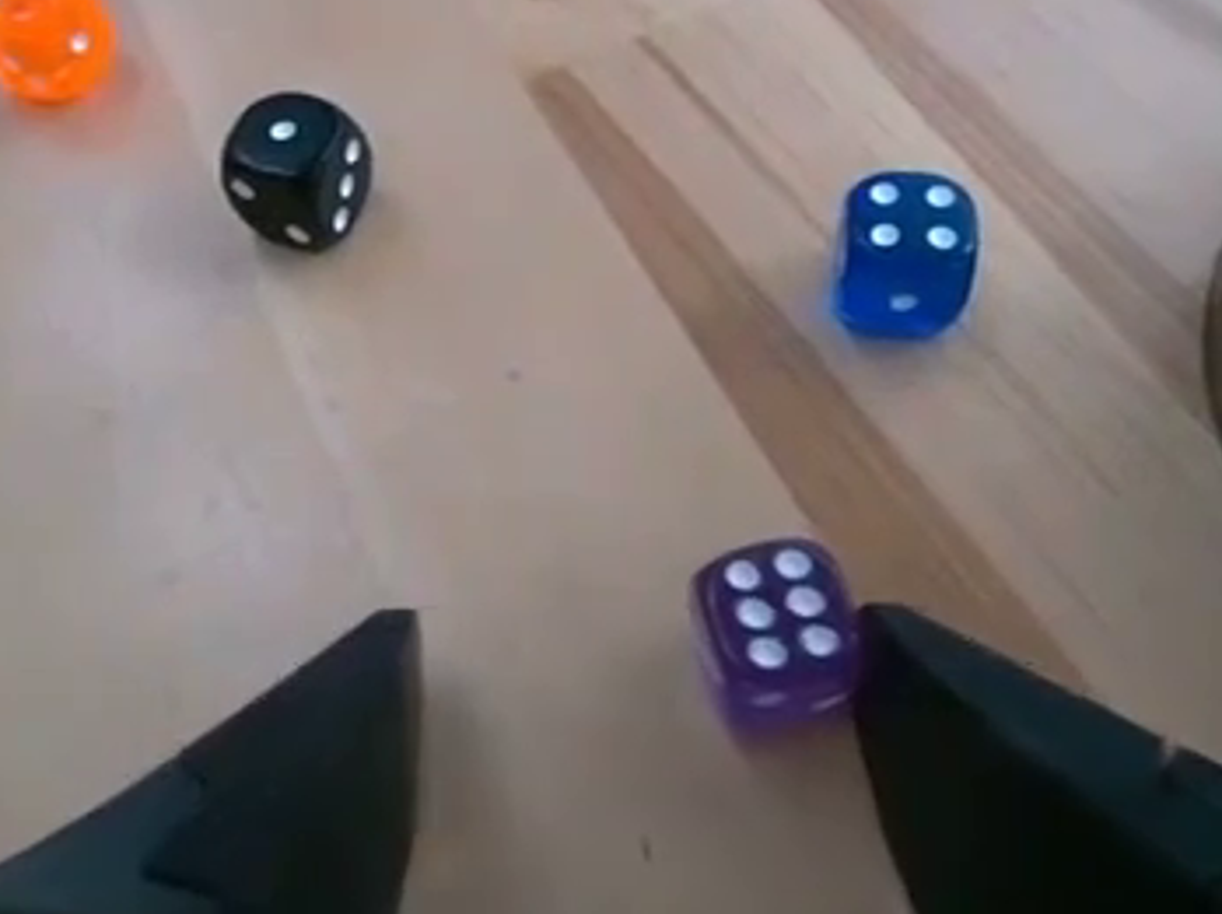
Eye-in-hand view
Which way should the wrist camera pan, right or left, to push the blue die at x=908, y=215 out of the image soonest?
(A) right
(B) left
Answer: (B)
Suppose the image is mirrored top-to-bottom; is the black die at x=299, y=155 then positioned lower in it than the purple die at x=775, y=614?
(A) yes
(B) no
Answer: (A)
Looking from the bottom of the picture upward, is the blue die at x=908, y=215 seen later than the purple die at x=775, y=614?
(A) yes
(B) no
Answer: (A)
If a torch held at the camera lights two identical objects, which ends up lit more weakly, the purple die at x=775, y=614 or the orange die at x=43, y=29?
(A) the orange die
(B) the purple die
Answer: (A)
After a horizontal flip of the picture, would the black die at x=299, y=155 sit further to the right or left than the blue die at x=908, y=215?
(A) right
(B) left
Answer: (A)
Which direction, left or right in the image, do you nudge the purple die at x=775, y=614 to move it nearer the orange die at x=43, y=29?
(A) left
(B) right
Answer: (A)
